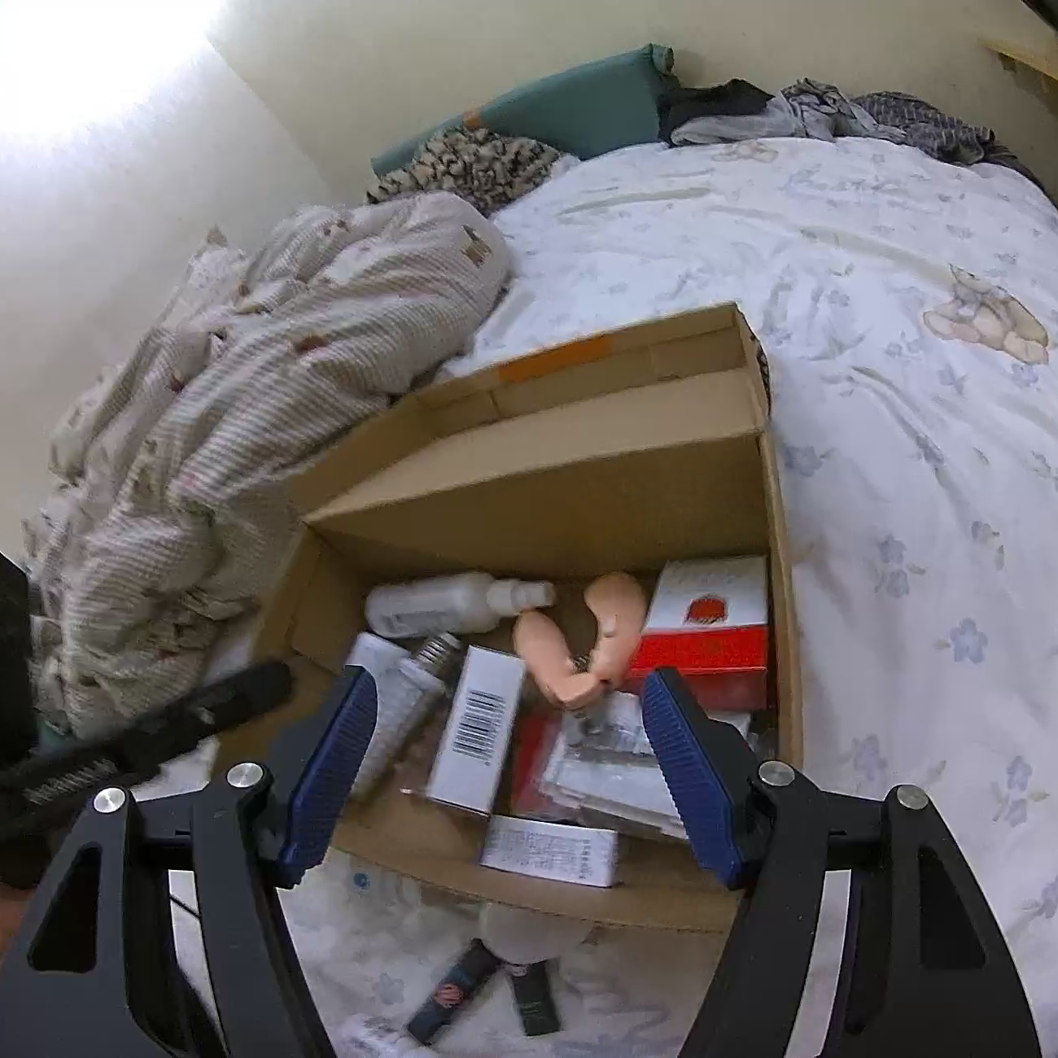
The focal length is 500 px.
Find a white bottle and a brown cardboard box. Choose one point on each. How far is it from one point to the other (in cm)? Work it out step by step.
White bottle: at (467, 604), depth ~ 30.0 cm
Brown cardboard box: at (625, 449), depth ~ 21.3 cm
Difference across the image ~ 10.8 cm
Depth difference = 30.0 - 21.3 = 8.7 cm
Total distance = sqrt(difference across the image**2 + depth difference**2) = sqrt(10.8**2 + 8.7**2) = 13.9 cm
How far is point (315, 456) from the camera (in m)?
0.411
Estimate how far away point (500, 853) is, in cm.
20.6
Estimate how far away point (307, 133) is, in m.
1.193
